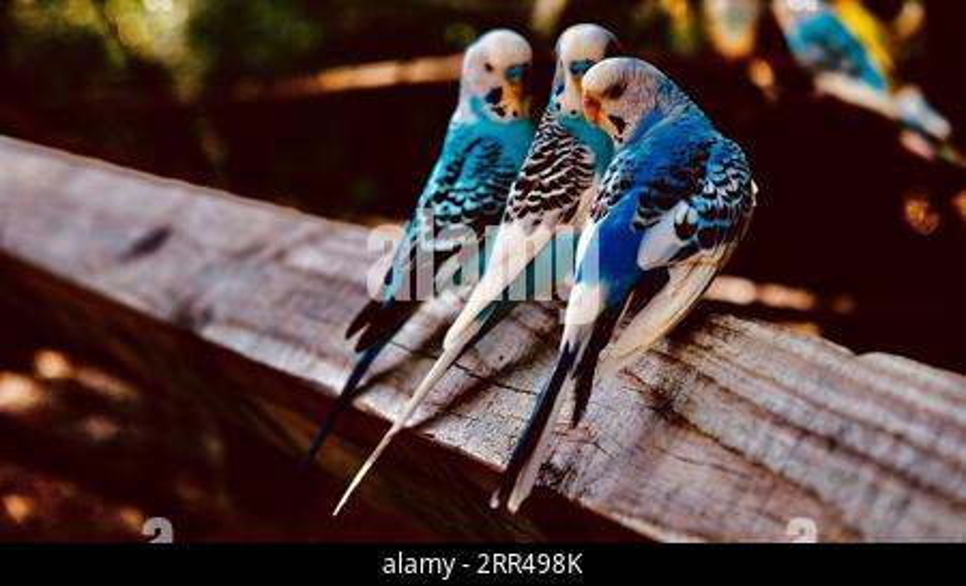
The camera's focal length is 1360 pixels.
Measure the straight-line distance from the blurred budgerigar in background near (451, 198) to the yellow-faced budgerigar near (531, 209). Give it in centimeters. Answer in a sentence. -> From the blurred budgerigar in background near (451, 198) to the yellow-faced budgerigar near (531, 209) it is 4.9 centimeters.
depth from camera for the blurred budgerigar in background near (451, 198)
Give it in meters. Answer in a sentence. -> In this image, the depth of the blurred budgerigar in background near (451, 198) is roughly 0.466 meters.
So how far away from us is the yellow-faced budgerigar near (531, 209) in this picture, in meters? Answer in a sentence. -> The distance between the lens and the yellow-faced budgerigar near (531, 209) is 0.425 meters.
